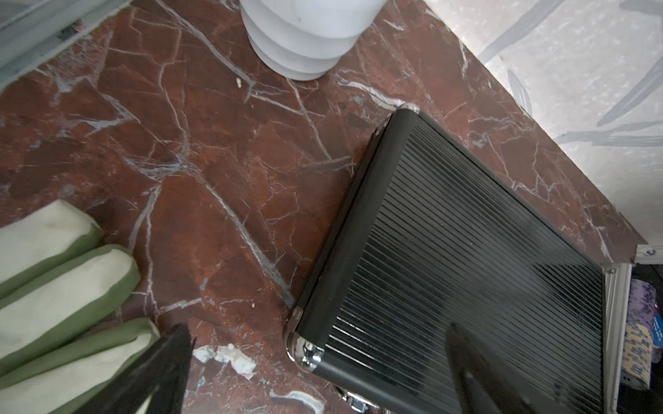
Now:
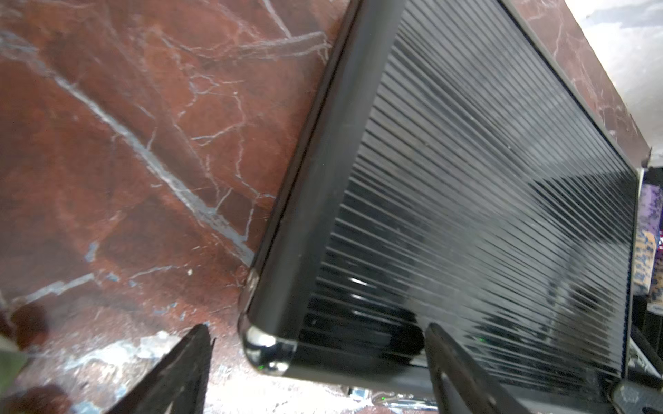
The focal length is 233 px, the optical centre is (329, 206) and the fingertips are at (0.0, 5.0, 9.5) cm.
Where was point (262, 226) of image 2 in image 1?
[301, 279]
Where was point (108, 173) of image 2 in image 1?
[220, 237]
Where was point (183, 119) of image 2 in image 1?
[264, 208]
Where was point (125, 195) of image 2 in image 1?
[226, 251]
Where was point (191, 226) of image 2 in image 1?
[258, 274]
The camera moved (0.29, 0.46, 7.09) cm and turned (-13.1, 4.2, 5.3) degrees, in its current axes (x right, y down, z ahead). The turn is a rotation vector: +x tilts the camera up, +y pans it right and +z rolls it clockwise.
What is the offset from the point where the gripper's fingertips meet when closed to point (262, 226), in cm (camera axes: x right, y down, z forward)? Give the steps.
Match in image 1: (301, 279)
Lens distortion: small
Without the rotation = (301, 279) rotated by (13.1, -4.2, -5.3) degrees = (289, 227)
Disparity in x = 289 - 262 = 27 px
Pixels from centre = 289 - 329 = -40 px
Depth = (focal length * move right - pixels from centre * move ahead) / disparity = (233 * 0.29 - (-40) * 7.09) / 27 = (67.57 - (-283.6)) / 27 = 351.17 / 27 = 13.0 cm
Right of the camera = (x - centre x) * depth / focal length = (262 - 329) * 13.0 / 233 = -3.7 cm
Down from the camera = (y - centre y) * depth / focal length = (226 - 206) * 13.0 / 233 = 1.1 cm
Offset = (right, down, depth) - fingertips = (-3.7, 1.1, 13.0) - (0.0, 5.0, 9.5) = (-3.7, -3.9, 3.5) cm
Between the fingers? no
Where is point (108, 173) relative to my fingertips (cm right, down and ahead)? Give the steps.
Match in image 1: (220, 237)
Lens distortion: small
Without the rotation = (220, 237) rotated by (13.1, -4.2, -5.3) degrees = (201, 195)
Disparity in x = 201 - 108 = 93 px
Pixels from centre = 201 - 329 = -128 px
Depth = (focal length * move right - pixels from centre * move ahead) / disparity = (233 * 0.29 - (-128) * 7.09) / 93 = (67.57 - (-907.52)) / 93 = 975.09 / 93 = 10.5 cm
Right of the camera = (x - centre x) * depth / focal length = (108 - 329) * 10.5 / 233 = -10.0 cm
Down from the camera = (y - centre y) * depth / focal length = (173 - 206) * 10.5 / 233 = -1.5 cm
Offset = (right, down, depth) - fingertips = (-10.0, -1.5, 10.5) - (0.0, 5.0, 9.5) = (-10.0, -6.5, 1.0) cm
Between the fingers? no
